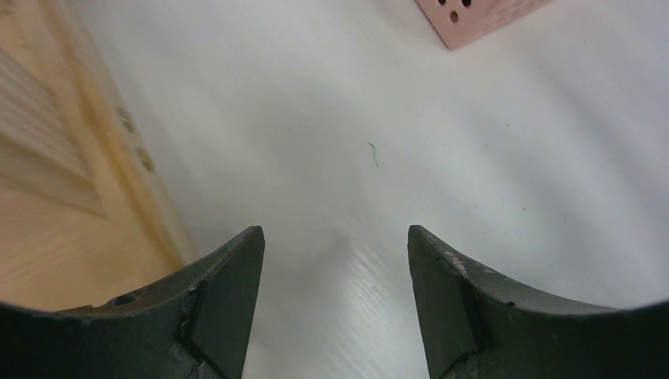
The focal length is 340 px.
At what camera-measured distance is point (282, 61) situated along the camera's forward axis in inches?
8.45

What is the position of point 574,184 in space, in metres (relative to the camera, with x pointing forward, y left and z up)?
(0.247, -0.172, 0.005)

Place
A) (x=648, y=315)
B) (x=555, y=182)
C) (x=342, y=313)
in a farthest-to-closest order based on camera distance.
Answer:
(x=555, y=182) → (x=342, y=313) → (x=648, y=315)

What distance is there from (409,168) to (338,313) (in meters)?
0.099

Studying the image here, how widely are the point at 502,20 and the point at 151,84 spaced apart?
0.231 m

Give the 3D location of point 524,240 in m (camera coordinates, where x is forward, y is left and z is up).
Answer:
(0.228, -0.124, -0.034)

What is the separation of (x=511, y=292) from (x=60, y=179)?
0.204m

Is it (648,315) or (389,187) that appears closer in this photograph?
(648,315)

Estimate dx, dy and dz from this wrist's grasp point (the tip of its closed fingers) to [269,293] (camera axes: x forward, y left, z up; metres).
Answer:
(0.037, 0.037, -0.037)

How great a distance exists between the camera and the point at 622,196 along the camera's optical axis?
255mm

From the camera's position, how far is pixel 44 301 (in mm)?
159

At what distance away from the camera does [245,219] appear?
0.627 ft

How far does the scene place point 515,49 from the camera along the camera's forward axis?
0.851 feet

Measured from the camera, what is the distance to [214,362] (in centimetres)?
8.9

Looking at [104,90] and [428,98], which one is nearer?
[104,90]

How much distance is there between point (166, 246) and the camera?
0.138m

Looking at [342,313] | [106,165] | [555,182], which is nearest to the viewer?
[106,165]

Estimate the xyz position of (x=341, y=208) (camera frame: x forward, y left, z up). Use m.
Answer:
(0.205, -0.001, -0.010)

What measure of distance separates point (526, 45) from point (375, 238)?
7.74 inches

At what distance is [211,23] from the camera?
0.687ft

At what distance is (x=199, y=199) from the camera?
0.611 ft

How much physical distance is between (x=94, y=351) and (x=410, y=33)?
24.9 centimetres

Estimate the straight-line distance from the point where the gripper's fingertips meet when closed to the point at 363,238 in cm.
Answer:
5.8

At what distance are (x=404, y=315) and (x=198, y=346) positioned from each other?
145 millimetres

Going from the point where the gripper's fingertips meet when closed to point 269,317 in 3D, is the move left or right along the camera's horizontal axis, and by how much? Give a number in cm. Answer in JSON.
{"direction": "left", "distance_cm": 3.6}

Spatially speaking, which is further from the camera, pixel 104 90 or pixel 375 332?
pixel 375 332

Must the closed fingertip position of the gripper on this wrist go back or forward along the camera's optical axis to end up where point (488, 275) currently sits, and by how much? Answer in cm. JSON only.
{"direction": "back", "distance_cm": 5.9}
